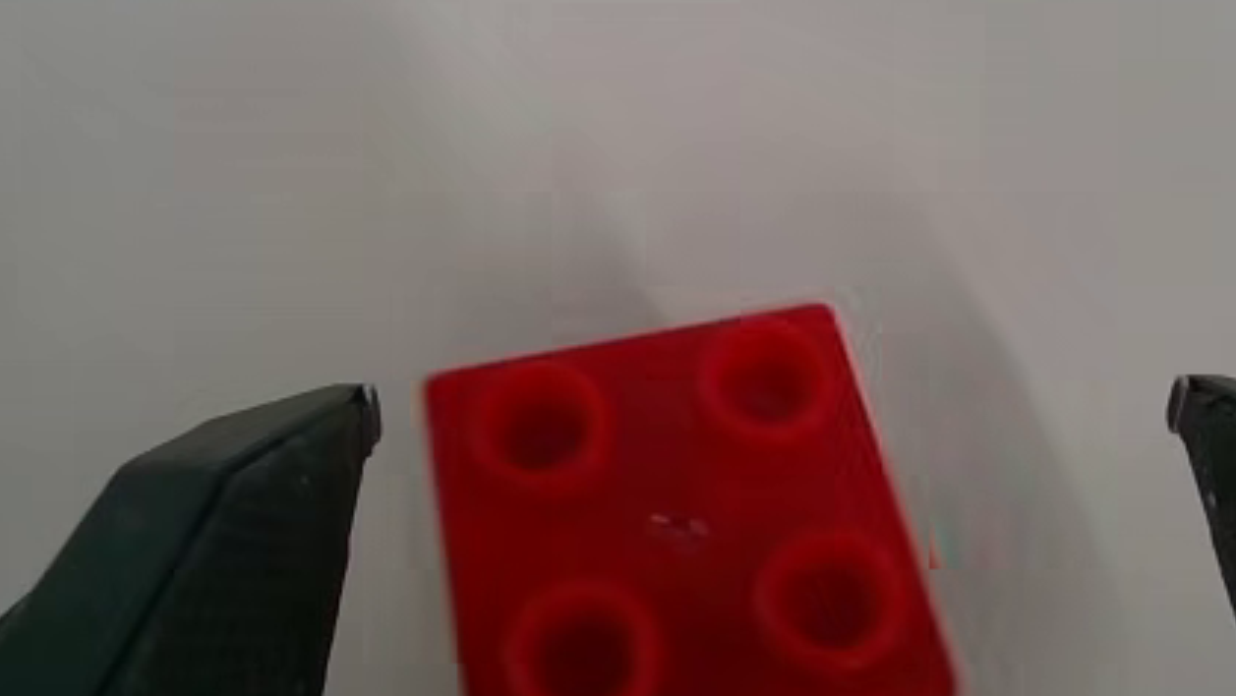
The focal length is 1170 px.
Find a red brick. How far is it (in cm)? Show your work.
Position in the image: (682, 585)
Endpoints: (454, 628), (911, 536)
Size in the image = sqrt((911 - 454)**2 + (628 - 536)**2) = 466 px
Physical size ~ 3.5 cm
Depth = focal length * physical size / size in the image = 1170 * 3.5 / 466 = 8.8 cm
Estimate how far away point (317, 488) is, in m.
0.09
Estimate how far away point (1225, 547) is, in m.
0.09
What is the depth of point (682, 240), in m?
0.14
